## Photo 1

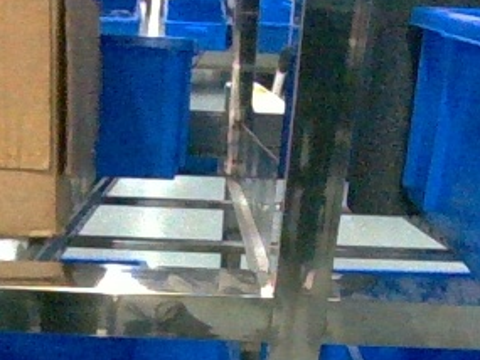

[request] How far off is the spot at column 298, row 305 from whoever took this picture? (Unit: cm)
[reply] 47.7 cm
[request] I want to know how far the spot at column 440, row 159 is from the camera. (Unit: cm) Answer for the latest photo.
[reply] 58.4 cm
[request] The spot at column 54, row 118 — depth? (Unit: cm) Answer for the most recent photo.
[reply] 50.7 cm
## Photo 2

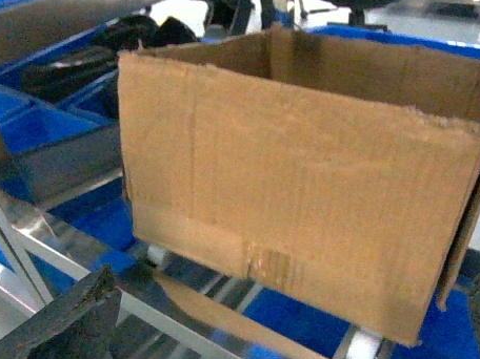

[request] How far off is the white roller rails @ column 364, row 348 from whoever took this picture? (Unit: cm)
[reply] 35.4 cm
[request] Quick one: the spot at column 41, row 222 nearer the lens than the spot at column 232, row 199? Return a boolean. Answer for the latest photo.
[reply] False
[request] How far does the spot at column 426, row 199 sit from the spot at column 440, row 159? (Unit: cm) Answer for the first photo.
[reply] 3.7 cm
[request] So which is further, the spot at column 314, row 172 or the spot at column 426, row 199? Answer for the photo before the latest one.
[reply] The spot at column 426, row 199
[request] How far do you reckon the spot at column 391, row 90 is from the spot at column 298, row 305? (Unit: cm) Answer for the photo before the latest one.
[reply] 27.1 cm
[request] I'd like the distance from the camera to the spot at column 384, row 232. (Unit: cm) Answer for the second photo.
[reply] 31.8 cm
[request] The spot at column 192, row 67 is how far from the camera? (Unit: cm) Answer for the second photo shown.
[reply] 34.5 cm
